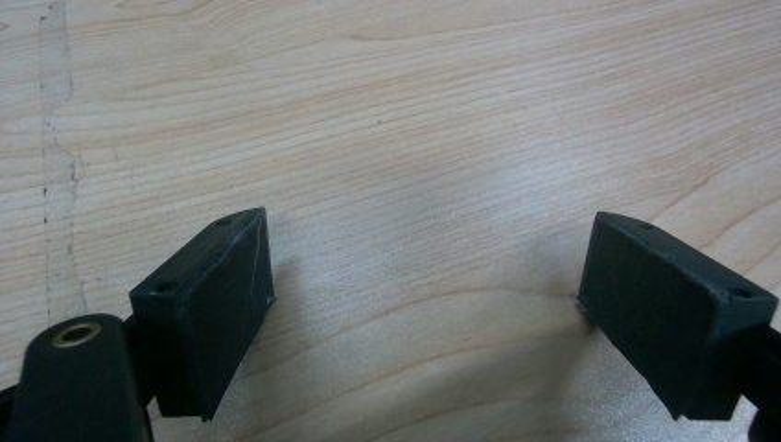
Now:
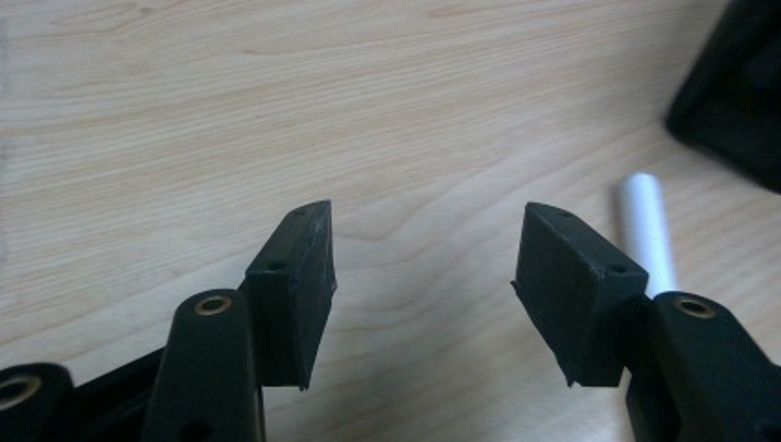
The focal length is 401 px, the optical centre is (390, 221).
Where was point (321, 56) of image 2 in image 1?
[447, 42]
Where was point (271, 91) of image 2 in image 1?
[393, 88]
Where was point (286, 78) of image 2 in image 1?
[408, 71]
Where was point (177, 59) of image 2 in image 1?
[270, 48]
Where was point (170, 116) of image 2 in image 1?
[270, 123]
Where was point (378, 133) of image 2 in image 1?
[539, 145]
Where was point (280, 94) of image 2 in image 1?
[405, 93]
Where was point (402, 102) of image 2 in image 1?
[561, 102]
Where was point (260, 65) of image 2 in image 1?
[374, 54]
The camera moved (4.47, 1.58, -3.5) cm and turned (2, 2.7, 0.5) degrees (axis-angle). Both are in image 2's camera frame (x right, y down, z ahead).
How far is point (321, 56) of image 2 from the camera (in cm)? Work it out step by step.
In image 1: (447, 42)
Lens distortion: small
Without the rotation = (447, 42) rotated by (-2, -2.7, -0.5) degrees = (426, 59)
Shift in x = 426 - 321 = 105 px
Pixels from centre = 426 - 390 = 36 px
Depth = (focal length * move right - pixels from centre * move ahead) / shift = (401 * 4.47 - 36 * (-3.5)) / 105 = (1792.47 - (-126)) / 105 = 1918.47 / 105 = 18.3 cm
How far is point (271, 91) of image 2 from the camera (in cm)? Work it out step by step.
In image 1: (393, 88)
Lens distortion: small
Without the rotation = (393, 88) rotated by (-2, -2.7, -0.5) degrees = (373, 103)
Shift in x = 373 - 271 = 102 px
Pixels from centre = 373 - 390 = -17 px
Depth = (focal length * move right - pixels from centre * move ahead) / shift = (401 * 4.47 - (-17) * (-3.5)) / 102 = (1792.47 - 59.5) / 102 = 1732.97 / 102 = 17.0 cm
